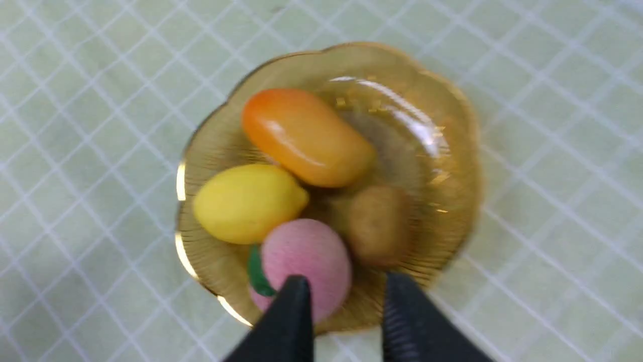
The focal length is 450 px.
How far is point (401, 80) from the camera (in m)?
0.347
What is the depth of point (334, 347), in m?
0.320
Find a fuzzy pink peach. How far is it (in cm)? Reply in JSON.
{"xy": [304, 252], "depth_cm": 27.2}
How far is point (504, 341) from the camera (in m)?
0.307
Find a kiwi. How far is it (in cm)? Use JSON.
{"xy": [380, 205], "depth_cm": 31.4}
